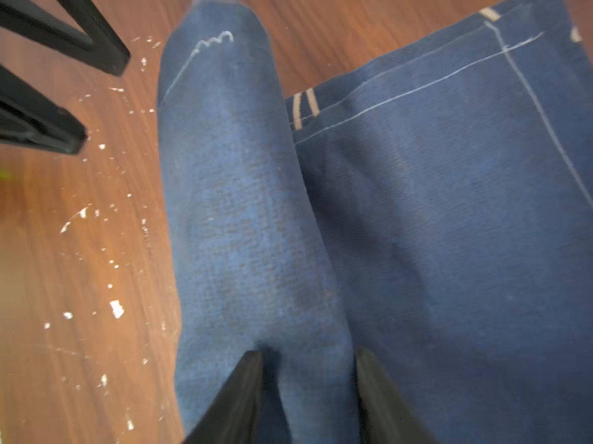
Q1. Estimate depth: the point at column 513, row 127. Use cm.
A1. 13.3 centimeters.

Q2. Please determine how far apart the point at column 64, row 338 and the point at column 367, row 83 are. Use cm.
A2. 27.6 centimeters.

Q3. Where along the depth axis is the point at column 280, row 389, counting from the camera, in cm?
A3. 8.1 centimeters.

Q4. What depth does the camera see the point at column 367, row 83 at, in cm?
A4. 15.6 centimeters.

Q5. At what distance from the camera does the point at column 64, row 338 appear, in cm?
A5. 18.6 centimeters.

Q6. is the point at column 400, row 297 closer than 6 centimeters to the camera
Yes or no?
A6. No.

